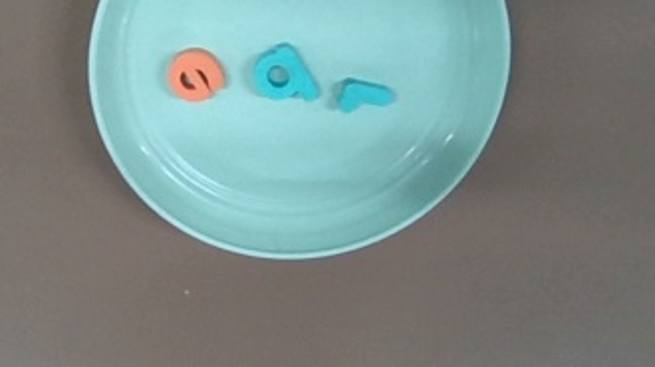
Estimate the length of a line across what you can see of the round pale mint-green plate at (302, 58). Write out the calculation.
Actual size ~ 19.6 cm
Edge pixels: (90, 57), (509, 57)
Apparent size = 509 - 90 = 419 px
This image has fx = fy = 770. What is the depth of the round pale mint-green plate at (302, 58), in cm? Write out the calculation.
Distance from the camera = focal length * actual size / apparent size = 770 * 19.6 / 419 = 36.0 cm
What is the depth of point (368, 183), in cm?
40.7
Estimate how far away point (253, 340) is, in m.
0.457
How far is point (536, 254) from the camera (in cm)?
44.7
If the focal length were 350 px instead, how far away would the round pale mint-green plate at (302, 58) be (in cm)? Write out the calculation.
Distance from the camera = focal length * actual size / apparent size = 350 * 19.6 / 419 = 16.4 cm
